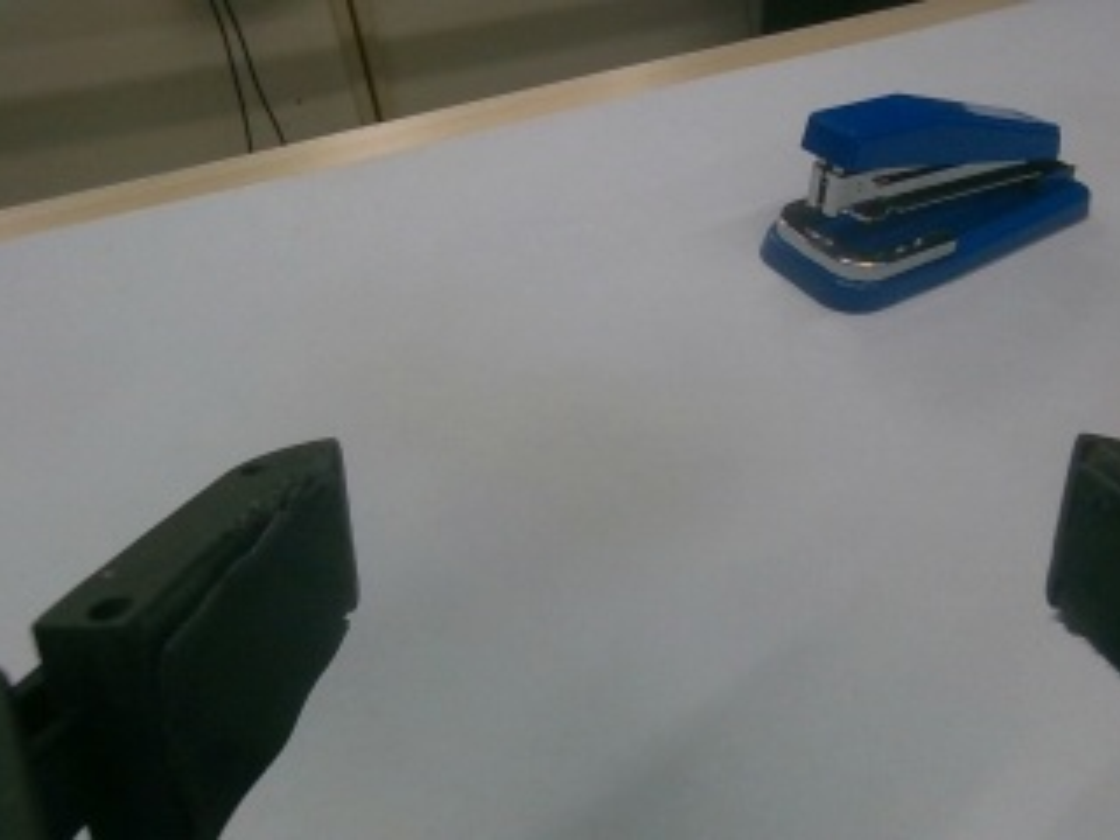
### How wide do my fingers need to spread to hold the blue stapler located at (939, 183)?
67 mm

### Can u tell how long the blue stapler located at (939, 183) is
117 mm

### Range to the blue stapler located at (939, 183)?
275 mm

